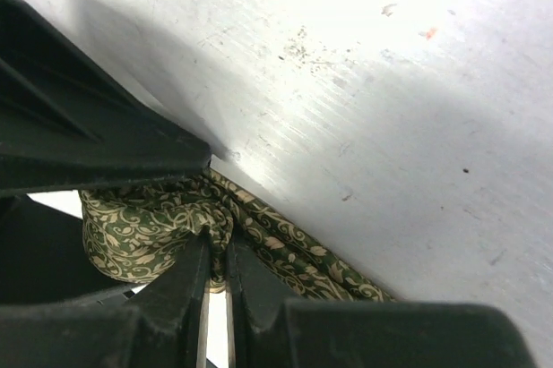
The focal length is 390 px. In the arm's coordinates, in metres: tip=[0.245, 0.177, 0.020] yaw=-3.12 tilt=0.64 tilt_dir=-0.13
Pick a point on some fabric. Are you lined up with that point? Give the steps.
Fabric: at (142, 219)
Going straight down, the gripper lands at: (233, 222)
Offset right in the picture: about -0.019 m
Offset up in the picture: about 0.015 m
Picture right, in the arm's axes = (cos(yaw), sin(yaw)) = (cos(-3.12), sin(-3.12)) = (-1.000, -0.022)
Picture up, in the arm's axes = (-sin(yaw), cos(yaw)) = (0.022, -1.000)
Move = offset right * picture right + offset up * picture up = -0.019 * (-1.000, -0.022) + 0.015 * (0.022, -1.000) = (0.019, -0.015) m
Goal = tip + move = (0.245, 0.177) + (0.019, -0.015) = (0.264, 0.162) m
Length of the move = sqrt(0.019^2 + (-0.015)^2) = 0.024 m
Lined up (within 0.02 m)? 0.024 >= 0.02, so no
